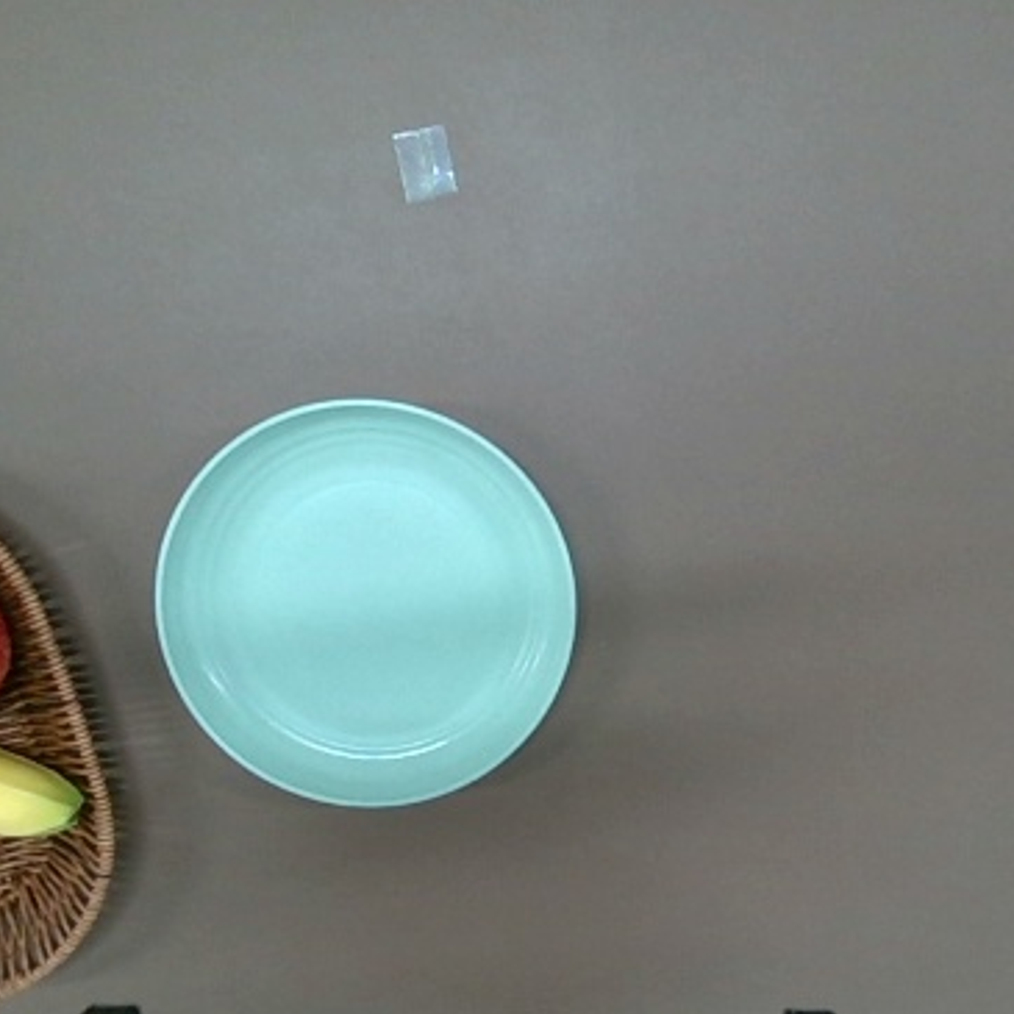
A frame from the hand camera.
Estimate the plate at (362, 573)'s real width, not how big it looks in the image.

Approx. 8in

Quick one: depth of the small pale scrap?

Approx. 19in

